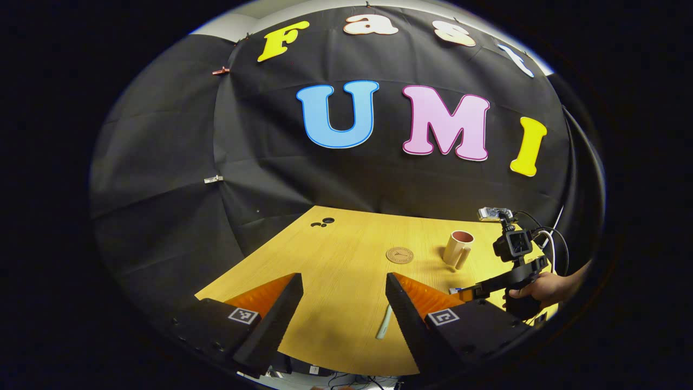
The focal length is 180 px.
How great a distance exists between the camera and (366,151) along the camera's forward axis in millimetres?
660

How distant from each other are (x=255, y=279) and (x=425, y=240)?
58.4 cm

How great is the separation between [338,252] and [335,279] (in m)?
0.130

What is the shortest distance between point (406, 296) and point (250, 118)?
0.912m

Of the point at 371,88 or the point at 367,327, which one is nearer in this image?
the point at 367,327

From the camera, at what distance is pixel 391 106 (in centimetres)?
55.3

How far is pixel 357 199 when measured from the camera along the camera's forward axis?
80.0 cm

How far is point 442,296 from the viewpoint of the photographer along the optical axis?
0.092 metres

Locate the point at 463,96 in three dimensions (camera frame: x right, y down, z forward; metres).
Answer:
(0.457, -0.457, 0.449)

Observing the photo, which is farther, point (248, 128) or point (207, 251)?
point (248, 128)

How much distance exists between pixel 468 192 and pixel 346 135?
0.582 meters

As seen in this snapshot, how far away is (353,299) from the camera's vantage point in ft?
1.105

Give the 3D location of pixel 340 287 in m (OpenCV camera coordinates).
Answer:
(-0.015, 0.249, 0.377)

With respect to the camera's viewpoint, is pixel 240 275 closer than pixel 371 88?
Yes

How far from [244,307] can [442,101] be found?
777 mm

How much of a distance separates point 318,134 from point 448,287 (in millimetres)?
744

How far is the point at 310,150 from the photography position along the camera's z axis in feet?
2.345

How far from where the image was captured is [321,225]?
27.70 inches

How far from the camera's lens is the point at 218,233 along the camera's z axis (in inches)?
24.79

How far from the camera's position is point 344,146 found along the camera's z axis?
0.654 metres

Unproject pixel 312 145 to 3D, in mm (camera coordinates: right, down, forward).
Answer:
(-145, -254, 700)

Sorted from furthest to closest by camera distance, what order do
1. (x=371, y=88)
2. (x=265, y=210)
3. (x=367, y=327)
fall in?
(x=265, y=210)
(x=371, y=88)
(x=367, y=327)

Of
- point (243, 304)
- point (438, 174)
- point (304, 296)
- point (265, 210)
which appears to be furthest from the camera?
point (265, 210)
